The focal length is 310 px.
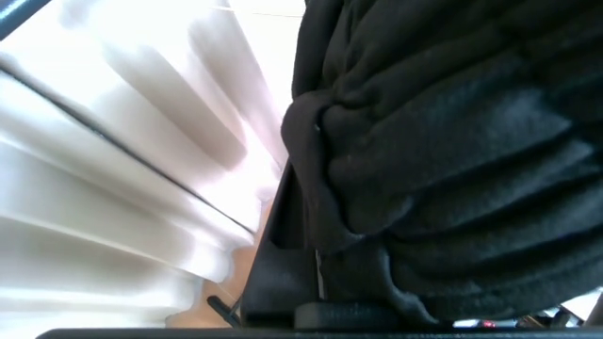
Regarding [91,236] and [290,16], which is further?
[290,16]

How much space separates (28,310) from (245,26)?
0.90 m

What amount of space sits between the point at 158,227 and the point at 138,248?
3.80 inches

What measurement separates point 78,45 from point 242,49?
40.1 cm

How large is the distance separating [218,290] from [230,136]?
756mm

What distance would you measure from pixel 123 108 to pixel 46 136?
164 mm

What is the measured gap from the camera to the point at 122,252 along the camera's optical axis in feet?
2.93

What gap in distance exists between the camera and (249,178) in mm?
1246

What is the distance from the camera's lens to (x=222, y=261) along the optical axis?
1344 mm

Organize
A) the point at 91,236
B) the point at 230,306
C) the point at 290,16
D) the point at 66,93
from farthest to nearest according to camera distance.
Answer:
the point at 230,306
the point at 290,16
the point at 91,236
the point at 66,93

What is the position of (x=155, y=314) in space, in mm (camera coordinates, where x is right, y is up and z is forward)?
(-574, -576, 1210)

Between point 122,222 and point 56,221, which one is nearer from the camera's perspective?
point 56,221

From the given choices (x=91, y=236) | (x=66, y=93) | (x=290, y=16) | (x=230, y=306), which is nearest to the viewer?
(x=66, y=93)

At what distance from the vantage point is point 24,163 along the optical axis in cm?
57.7

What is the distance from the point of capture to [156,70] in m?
0.70

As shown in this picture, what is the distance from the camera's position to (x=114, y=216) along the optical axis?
800 mm

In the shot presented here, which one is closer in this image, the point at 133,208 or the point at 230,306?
the point at 133,208

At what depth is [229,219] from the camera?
1.20 m

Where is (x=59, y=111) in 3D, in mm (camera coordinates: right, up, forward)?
(-454, 111, 572)

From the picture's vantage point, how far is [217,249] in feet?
4.31

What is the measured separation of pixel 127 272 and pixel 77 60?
659mm

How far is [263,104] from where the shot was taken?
109.2 cm

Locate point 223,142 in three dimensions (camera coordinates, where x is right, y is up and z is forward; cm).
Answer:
(-24.9, 9.0, 100.6)
